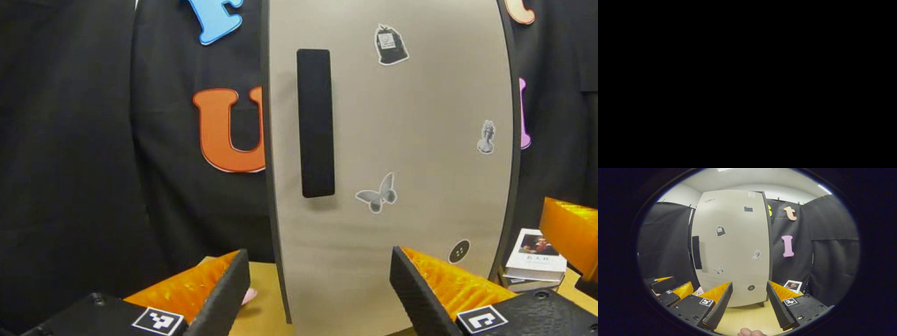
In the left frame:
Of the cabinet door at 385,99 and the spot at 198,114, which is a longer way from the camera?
The more distant is the spot at 198,114.

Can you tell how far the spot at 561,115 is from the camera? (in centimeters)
71.6 centimeters.

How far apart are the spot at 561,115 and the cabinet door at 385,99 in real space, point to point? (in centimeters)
It comes to 100.9 centimeters.

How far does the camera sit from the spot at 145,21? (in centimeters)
78.7 centimeters or so.

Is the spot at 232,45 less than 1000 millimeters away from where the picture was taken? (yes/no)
yes

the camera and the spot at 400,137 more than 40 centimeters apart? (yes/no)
no

